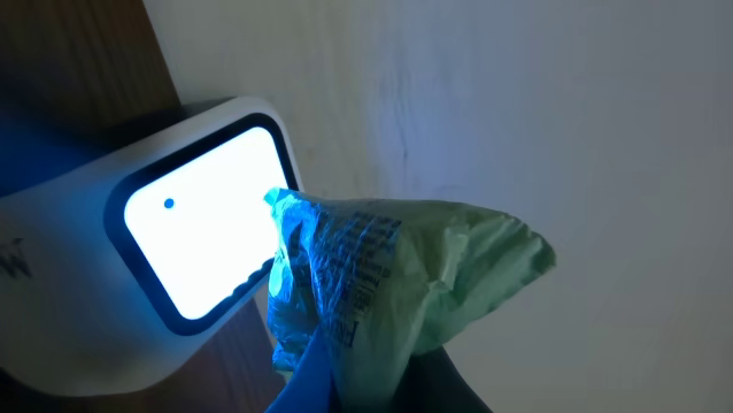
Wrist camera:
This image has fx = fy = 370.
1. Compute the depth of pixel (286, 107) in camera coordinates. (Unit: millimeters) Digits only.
220
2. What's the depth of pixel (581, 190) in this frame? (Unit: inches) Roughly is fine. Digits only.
9
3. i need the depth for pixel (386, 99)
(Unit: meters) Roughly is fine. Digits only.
0.21
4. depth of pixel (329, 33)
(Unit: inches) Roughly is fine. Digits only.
8
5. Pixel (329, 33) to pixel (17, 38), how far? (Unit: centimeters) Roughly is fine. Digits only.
13
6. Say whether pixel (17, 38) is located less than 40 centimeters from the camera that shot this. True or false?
true
